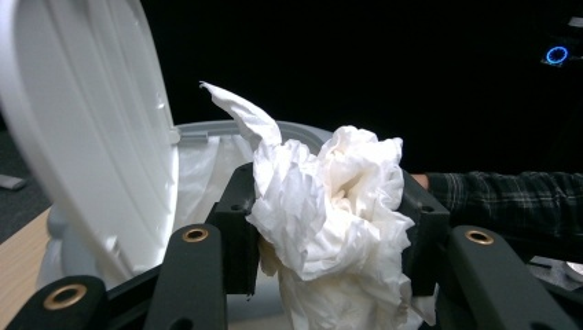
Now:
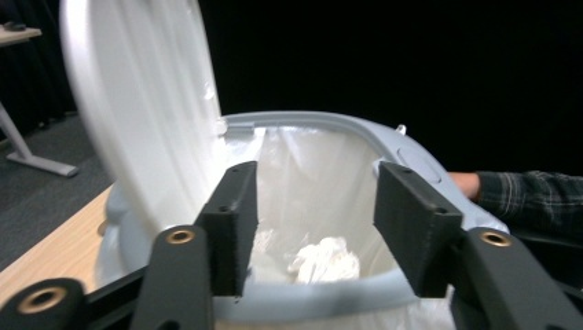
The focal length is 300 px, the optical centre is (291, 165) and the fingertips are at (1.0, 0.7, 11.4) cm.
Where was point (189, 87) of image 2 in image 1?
[136, 97]
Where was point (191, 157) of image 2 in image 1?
[141, 168]
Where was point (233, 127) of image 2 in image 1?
[186, 136]
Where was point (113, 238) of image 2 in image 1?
[56, 252]
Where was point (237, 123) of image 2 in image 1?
[190, 132]
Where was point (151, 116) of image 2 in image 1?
[92, 127]
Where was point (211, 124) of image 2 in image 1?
[163, 134]
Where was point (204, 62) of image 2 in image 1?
[154, 73]
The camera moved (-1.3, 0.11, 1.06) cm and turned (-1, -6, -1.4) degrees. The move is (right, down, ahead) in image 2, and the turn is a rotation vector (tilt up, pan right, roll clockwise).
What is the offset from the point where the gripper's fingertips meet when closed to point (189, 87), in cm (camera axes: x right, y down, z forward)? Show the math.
Same point in image 1: (136, 97)
Lens distortion: small
Without the rotation = (136, 97) rotated by (1, 6, 1.4) degrees = (175, 92)
Shift in x = 175 - 189 = -14 px
Pixels from centre = 175 - 291 = -116 px
Depth = (focal length * move right - pixels from centre * move ahead) / shift = (300 * (-1.3) - (-116) * 1.06) / (-14) = (-390 - (-122.96)) / (-14) = -267.04 / (-14) = 19.1 cm
Right of the camera = (x - centre x) * depth / focal length = (189 - 291) * 19.1 / 300 = -6.5 cm
Down from the camera = (y - centre y) * depth / focal length = (87 - 165) * 19.1 / 300 = -5.0 cm
Offset = (right, down, depth) - fingertips = (-6.5, -5.0, 19.1) - (1.0, 0.7, 11.4) = (-7.5, -5.7, 7.7) cm
Between the fingers? no
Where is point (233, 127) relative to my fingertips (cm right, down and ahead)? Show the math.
Same point in image 1: (186, 136)
Lens distortion: small
Without the rotation = (186, 136) rotated by (1, 6, 1.4) degrees = (221, 130)
Shift in x = 221 - 233 = -12 px
Pixels from centre = 221 - 291 = -70 px
Depth = (focal length * move right - pixels from centre * move ahead) / shift = (300 * (-1.3) - (-70) * 1.06) / (-12) = (-390 - (-74.2)) / (-12) = -315.8 / (-12) = 26.3 cm
Right of the camera = (x - centre x) * depth / focal length = (233 - 291) * 26.3 / 300 = -5.1 cm
Down from the camera = (y - centre y) * depth / focal length = (127 - 165) * 26.3 / 300 = -3.3 cm
Offset = (right, down, depth) - fingertips = (-5.1, -3.3, 26.3) - (1.0, 0.7, 11.4) = (-6.1, -4.0, 14.9) cm
Between the fingers? no
